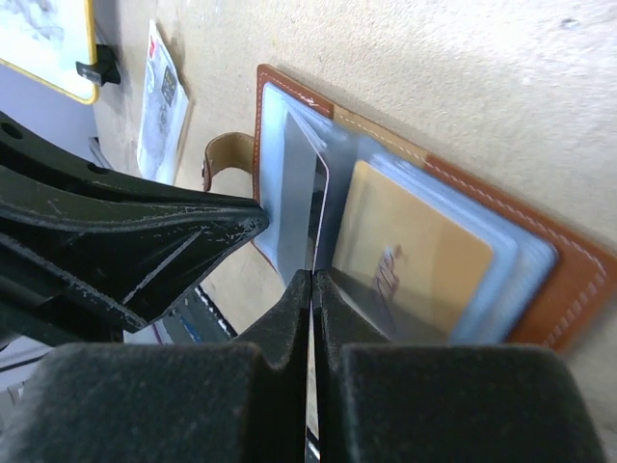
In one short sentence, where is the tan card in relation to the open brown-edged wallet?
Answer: The tan card is in a pocket of the open wallet.
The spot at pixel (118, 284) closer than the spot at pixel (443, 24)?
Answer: no
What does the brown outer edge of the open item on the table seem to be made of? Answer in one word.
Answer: Leather
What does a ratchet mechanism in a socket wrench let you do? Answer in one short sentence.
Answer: It lets you turn a fastener in one direction while swinging the handle back freely without removing the tool.
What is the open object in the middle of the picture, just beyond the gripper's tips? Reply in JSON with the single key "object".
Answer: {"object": "wallet"}
